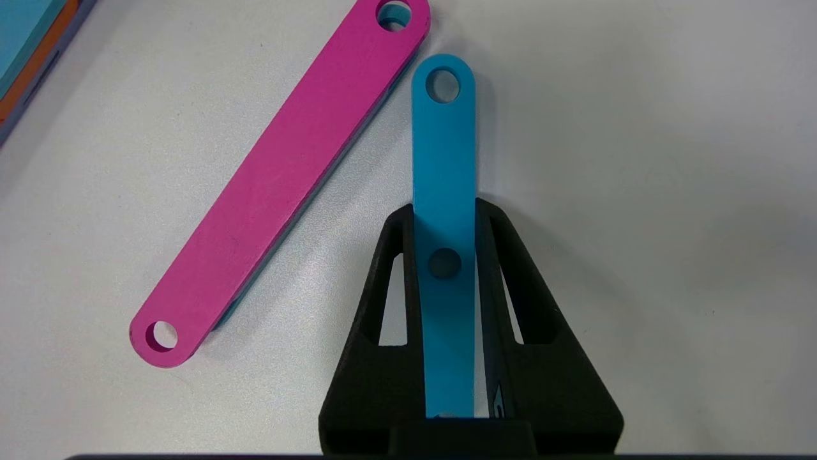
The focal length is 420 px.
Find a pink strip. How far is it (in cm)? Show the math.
Pixel: (353, 72)
Opposite edges: (249, 154), (308, 196)
Size in the image = sqrt((308 - 249)^2 + (196 - 154)^2) = 72 px
Physical size ≈ 2.0 cm
Distance from the camera = focal length * physical size / size in the image = 420 * 2.0 / 72 = 11.7 cm
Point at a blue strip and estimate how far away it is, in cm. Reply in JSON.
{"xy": [443, 122], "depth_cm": 11.3}
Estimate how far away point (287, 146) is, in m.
0.112
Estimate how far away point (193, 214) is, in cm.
12.3
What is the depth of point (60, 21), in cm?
11.5
